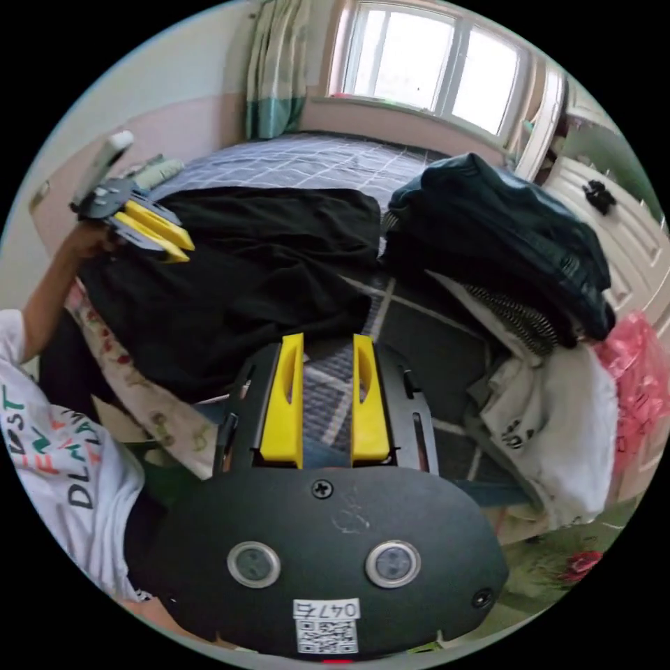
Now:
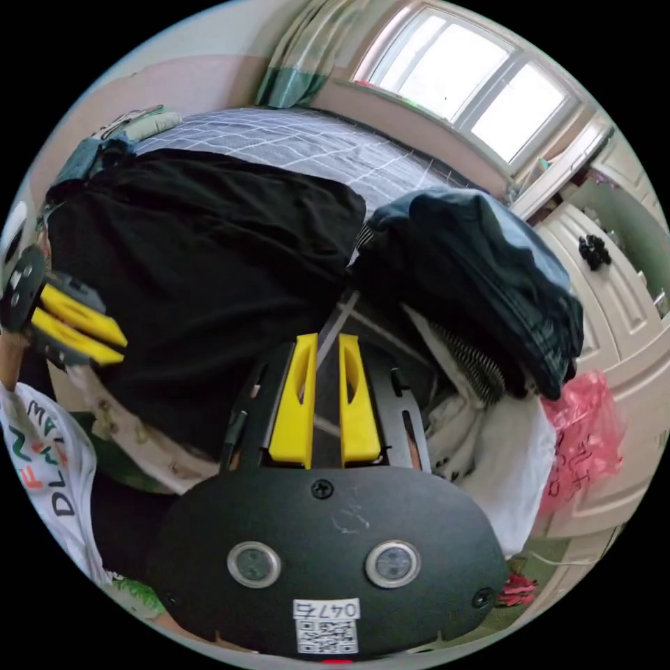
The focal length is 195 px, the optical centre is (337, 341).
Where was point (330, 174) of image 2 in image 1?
[338, 184]
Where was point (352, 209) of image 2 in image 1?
[368, 210]
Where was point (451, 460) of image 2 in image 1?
[522, 420]
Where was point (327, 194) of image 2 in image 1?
[341, 202]
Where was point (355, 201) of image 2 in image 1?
[368, 202]
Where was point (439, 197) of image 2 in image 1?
[441, 166]
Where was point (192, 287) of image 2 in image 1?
[238, 299]
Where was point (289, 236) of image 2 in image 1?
[318, 241]
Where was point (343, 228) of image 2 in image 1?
[364, 227]
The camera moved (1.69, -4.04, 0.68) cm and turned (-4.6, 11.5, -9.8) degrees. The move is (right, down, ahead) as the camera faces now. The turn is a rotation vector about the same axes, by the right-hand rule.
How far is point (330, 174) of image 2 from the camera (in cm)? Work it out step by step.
Same point in image 1: (338, 184)
Lens distortion: too large to triangulate
Estimated depth ≈ 49.8 cm
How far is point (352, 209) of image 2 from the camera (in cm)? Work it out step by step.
Same point in image 1: (368, 210)
Lens distortion: too large to triangulate
Estimated depth ≈ 42.0 cm
